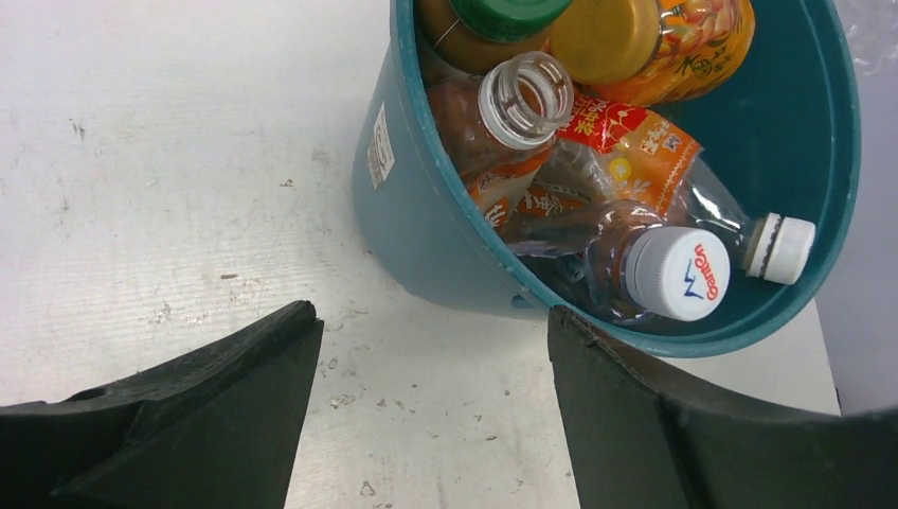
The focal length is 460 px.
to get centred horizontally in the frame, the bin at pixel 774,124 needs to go left.
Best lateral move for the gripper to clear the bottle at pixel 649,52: left.
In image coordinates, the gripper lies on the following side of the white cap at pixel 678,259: left.
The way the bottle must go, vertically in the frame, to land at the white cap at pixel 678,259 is down.
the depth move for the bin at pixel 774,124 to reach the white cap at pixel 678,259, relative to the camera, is closer
